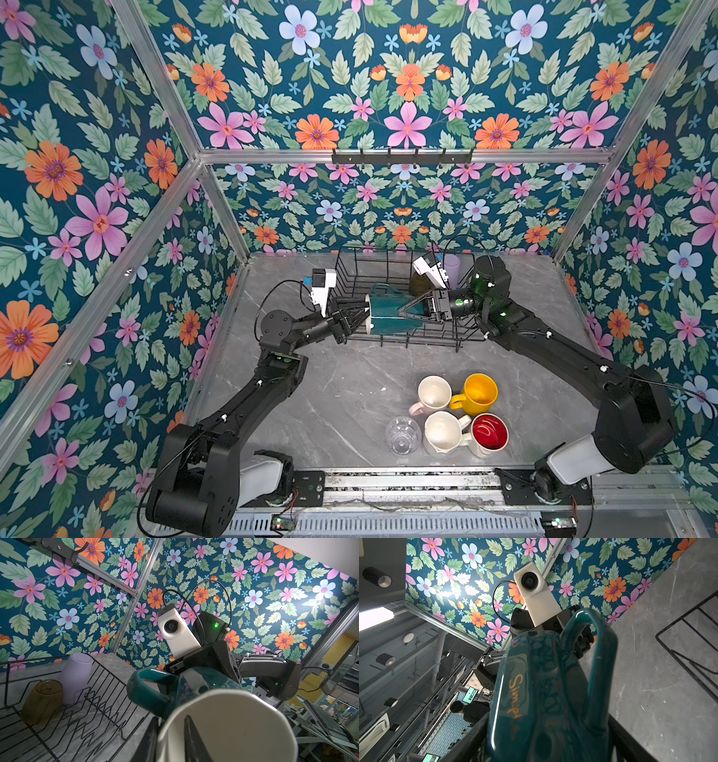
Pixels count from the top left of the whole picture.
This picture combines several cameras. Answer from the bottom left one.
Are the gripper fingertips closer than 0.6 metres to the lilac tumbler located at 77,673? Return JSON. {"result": true}
